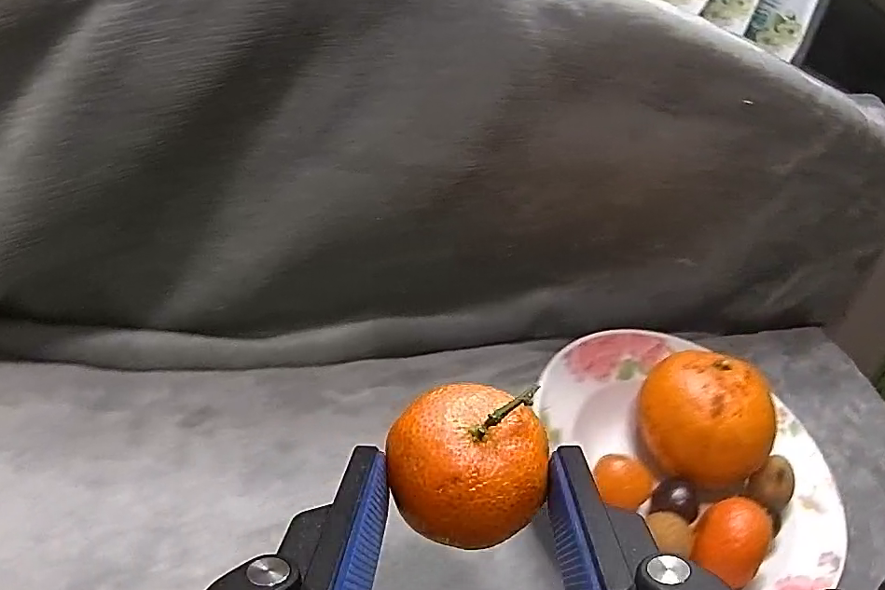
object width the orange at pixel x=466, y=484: 3 centimetres
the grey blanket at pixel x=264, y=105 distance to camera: 20 centimetres
